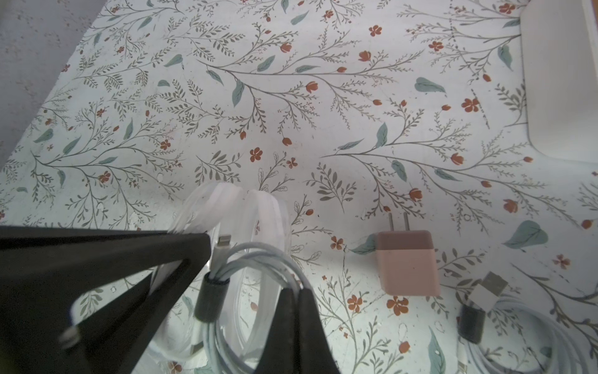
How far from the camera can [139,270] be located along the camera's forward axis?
0.249ft

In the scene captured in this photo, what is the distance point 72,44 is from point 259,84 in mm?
443

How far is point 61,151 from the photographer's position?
305 mm

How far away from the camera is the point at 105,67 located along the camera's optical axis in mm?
344

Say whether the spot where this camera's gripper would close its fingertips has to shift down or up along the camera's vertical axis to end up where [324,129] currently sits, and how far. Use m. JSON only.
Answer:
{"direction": "up", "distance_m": 0.109}

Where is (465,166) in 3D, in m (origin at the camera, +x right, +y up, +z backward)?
(0.166, 0.016, -0.204)

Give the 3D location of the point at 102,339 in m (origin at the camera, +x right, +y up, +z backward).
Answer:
(-0.074, -0.056, -0.080)

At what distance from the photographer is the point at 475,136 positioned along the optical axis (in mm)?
211

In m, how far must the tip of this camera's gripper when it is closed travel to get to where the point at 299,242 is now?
0.115

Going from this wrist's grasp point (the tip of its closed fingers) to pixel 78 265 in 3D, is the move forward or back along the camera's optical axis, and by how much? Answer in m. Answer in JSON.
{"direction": "back", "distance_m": 0.038}

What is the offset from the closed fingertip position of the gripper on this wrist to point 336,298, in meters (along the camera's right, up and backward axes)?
(0.036, -0.047, -0.095)

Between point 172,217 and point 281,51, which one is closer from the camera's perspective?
point 172,217

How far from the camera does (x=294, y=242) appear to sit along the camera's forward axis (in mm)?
211

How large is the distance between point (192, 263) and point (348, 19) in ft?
1.074

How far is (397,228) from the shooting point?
0.199 m

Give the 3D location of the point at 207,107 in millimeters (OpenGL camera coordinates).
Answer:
(-120, 95, -282)

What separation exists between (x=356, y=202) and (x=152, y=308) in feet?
0.579

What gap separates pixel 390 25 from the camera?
269 mm

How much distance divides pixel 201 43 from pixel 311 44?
0.173 meters

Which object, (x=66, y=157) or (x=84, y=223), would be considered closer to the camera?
(x=84, y=223)

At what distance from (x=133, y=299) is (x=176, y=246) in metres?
0.030

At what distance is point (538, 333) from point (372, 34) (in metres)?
0.320

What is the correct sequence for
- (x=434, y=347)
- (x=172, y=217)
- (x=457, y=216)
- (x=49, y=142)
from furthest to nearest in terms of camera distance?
(x=49, y=142) > (x=172, y=217) > (x=457, y=216) > (x=434, y=347)

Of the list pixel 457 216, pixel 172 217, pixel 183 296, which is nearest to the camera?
pixel 457 216

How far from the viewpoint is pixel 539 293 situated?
16.7 cm

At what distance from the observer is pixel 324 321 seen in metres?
0.187

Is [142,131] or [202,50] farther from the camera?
[202,50]
